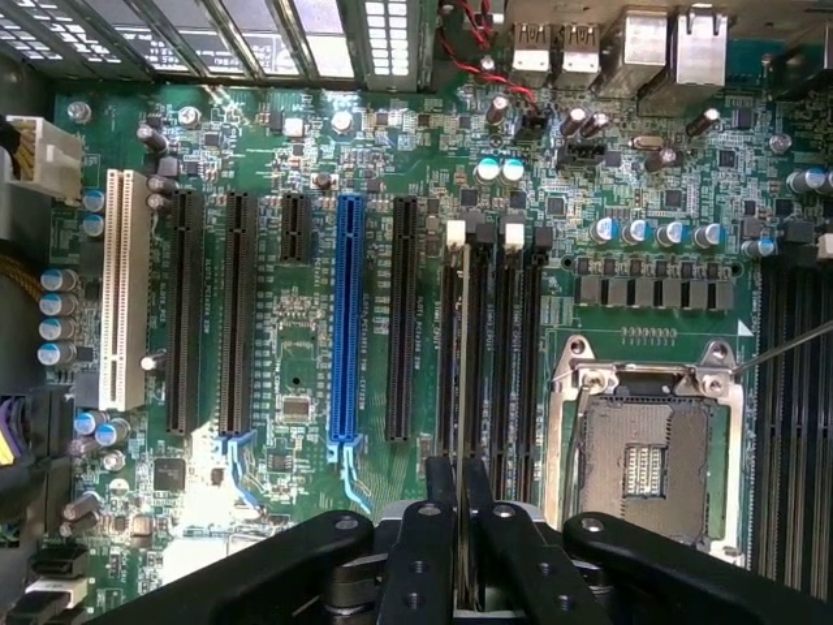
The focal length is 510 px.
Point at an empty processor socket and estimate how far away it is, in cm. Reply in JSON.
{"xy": [644, 456], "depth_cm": 19.6}
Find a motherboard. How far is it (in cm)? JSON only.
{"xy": [301, 392], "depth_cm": 19.6}
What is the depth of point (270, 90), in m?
0.195
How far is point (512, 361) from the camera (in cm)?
19.5
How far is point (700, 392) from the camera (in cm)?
19.5
